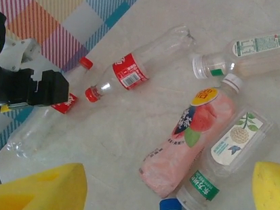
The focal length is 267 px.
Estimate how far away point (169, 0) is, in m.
0.647
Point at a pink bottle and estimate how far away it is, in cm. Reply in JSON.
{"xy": [191, 136], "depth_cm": 37.1}
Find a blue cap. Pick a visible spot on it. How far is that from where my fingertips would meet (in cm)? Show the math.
Where the fingertips would meet: at (168, 176), depth ≈ 9.3 cm
Blue cap: at (169, 209), depth ≈ 35.5 cm
Ahead = object depth - fingertip depth = 35.5 - 9.3 = 26.2 cm
Right of the fingertips ≈ 0.6 cm
Down from the fingertips ≈ 14.3 cm
Straight-line distance = sqrt(ahead^2 + right^2 + down^2) = sqrt(26.2^2 + 0.6^2 + 14.3^2) = 29.9 cm
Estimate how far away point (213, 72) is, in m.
0.447
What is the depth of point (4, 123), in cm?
67.4
